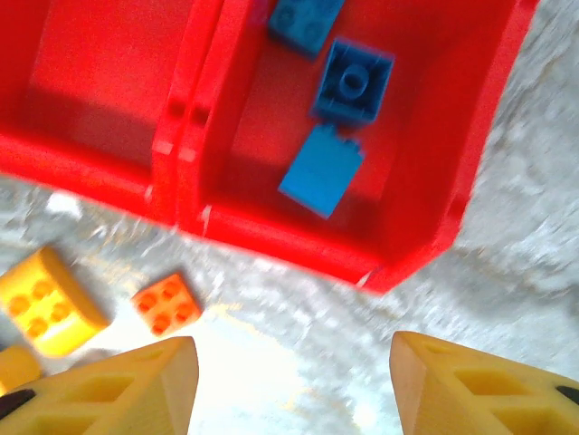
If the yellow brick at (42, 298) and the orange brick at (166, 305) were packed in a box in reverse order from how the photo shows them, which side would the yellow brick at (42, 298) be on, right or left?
right
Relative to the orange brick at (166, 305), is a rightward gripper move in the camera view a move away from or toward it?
away from
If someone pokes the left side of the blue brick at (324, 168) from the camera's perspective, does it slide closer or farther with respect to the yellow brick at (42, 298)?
farther
